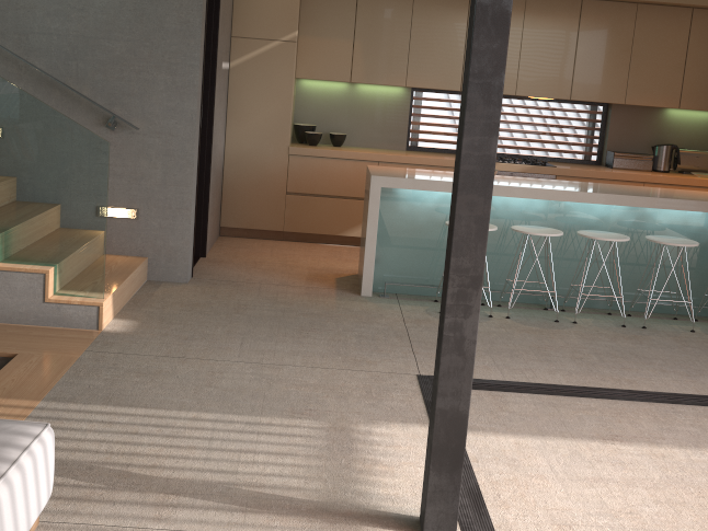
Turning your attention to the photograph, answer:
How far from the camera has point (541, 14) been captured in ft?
29.6

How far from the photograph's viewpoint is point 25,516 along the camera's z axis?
9.87ft

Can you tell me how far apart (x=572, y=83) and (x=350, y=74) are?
211cm

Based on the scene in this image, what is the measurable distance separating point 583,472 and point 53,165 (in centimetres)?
342

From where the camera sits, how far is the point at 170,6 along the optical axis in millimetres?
6744

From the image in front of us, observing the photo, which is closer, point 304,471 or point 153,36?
point 304,471

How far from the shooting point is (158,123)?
6.90m

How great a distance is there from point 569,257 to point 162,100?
3232 millimetres

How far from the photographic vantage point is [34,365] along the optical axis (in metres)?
5.02

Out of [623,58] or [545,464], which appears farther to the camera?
[623,58]

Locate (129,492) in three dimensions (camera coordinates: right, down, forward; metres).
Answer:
(-0.85, 0.85, 3.67)

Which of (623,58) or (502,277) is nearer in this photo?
(502,277)

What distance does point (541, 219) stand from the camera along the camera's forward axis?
7279mm

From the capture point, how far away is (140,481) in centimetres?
377

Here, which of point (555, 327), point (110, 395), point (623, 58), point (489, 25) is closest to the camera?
point (489, 25)

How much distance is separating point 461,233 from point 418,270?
4.03 meters

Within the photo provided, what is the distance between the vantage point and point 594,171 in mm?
9096

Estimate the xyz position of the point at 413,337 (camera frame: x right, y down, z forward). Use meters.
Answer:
(0.38, 0.46, 6.16)

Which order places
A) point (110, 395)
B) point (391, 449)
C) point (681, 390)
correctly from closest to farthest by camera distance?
point (391, 449) < point (110, 395) < point (681, 390)

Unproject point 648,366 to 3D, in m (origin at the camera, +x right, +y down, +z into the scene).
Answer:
(1.80, 0.62, 5.97)

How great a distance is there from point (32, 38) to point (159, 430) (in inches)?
145

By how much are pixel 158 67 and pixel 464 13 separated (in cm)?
339

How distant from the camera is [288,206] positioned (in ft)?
29.9
